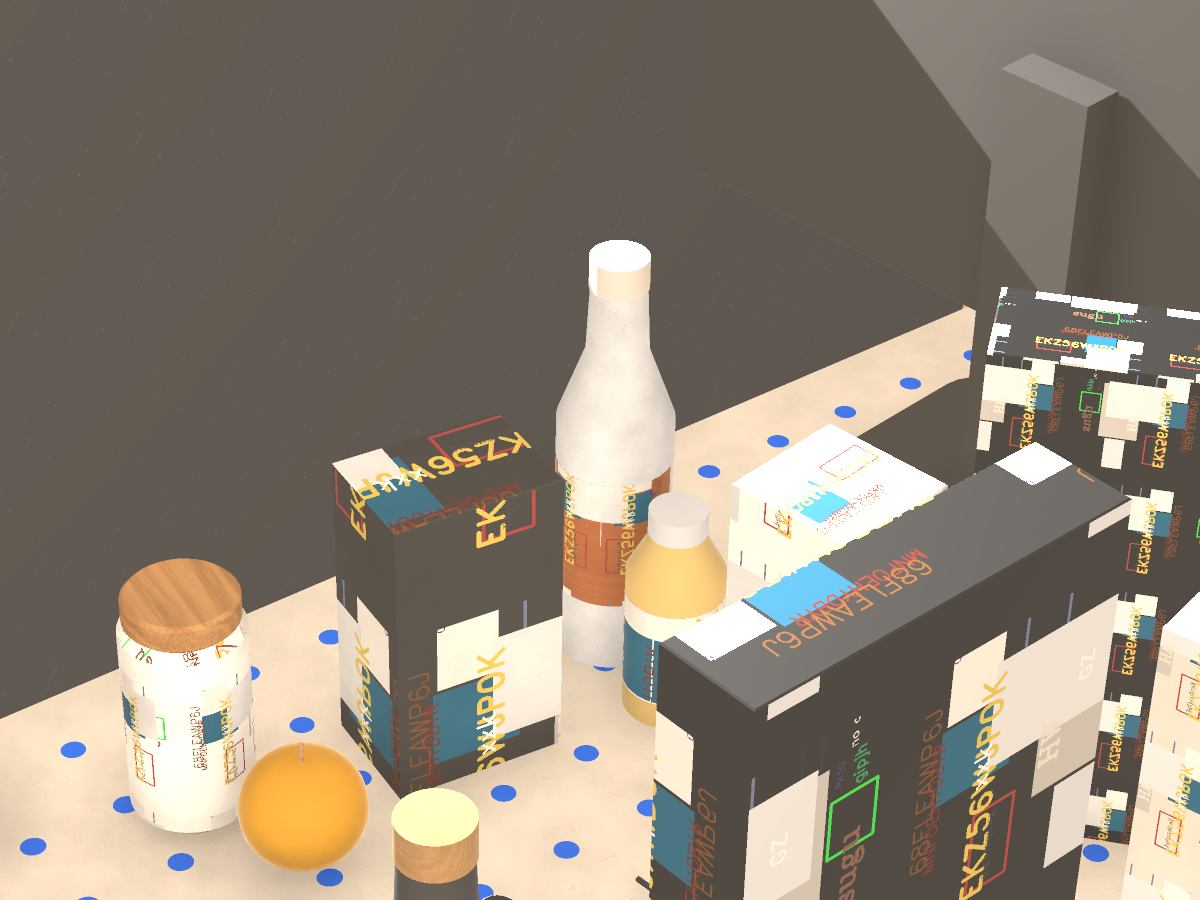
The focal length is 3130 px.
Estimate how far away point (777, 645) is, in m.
1.153
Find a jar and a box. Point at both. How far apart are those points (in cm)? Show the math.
Jar: at (185, 694), depth ~ 145.3 cm
Box: at (449, 602), depth ~ 148.1 cm
Offset in the image plane ~ 12.8 cm
Depth offset = 148.1 - 145.3 = 2.8 cm
Total distance = sqrt(offset in the image plane**2 + depth offset**2) = sqrt(12.8**2 + 2.8**2) = 13.1 cm
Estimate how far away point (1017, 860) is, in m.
1.306
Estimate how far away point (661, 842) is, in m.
1.203
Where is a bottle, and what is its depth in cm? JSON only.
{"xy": [667, 592], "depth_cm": 153.4}
